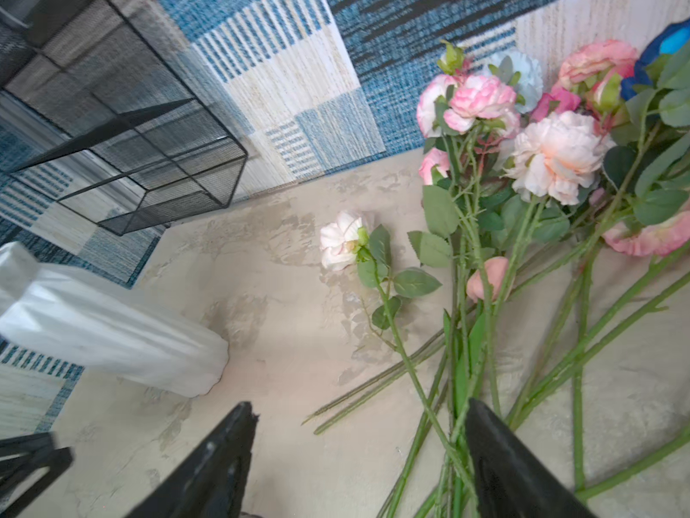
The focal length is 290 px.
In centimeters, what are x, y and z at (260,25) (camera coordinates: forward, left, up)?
(40.4, 11.5, 30.1)

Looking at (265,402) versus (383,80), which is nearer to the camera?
(265,402)

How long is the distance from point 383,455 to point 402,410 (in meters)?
0.039

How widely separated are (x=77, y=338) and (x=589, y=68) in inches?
22.64

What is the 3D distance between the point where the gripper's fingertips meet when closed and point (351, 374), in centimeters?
23.2

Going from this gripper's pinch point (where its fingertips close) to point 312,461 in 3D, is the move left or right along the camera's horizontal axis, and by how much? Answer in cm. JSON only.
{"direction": "left", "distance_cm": 3.6}

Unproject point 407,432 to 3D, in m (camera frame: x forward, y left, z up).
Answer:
(0.262, -0.057, -0.147)

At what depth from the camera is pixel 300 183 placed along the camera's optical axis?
1.992 feet

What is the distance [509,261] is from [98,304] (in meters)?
0.387

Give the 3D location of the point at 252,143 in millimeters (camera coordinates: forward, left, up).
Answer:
(559, 173, 205)

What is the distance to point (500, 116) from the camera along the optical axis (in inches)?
10.66

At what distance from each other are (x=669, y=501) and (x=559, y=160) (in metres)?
0.223

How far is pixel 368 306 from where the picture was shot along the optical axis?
35.3cm

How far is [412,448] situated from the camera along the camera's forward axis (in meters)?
0.250

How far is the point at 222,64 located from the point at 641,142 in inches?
20.43

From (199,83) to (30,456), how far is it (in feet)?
1.578

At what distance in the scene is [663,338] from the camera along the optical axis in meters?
0.210

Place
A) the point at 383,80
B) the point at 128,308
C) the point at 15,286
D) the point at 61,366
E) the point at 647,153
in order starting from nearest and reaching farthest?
the point at 647,153 → the point at 15,286 → the point at 128,308 → the point at 383,80 → the point at 61,366

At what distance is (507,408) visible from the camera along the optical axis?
23.6 cm

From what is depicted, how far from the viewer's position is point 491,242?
0.282 metres

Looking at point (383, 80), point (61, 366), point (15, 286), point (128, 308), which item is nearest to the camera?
point (15, 286)

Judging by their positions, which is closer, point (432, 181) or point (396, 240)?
point (432, 181)

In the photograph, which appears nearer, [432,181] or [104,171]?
[432,181]

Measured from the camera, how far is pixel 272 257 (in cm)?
49.0

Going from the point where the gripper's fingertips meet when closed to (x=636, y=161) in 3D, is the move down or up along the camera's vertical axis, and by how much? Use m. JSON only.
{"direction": "up", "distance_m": 0.117}

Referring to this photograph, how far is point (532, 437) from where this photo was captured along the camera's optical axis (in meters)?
0.218

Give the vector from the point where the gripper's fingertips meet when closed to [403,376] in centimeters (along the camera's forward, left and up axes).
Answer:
(19.5, -5.5, -6.0)
